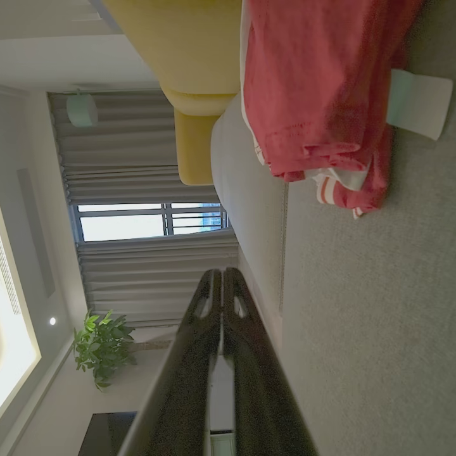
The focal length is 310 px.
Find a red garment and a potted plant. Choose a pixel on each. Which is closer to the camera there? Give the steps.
Red garment: at (323, 46), depth ≈ 15.1 cm
Potted plant: at (104, 337), depth ≈ 339.8 cm
Depths: 15.1 < 339.8
Answer: red garment
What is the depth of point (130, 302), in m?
4.181
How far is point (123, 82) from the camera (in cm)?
290.7
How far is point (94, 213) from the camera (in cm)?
393.0
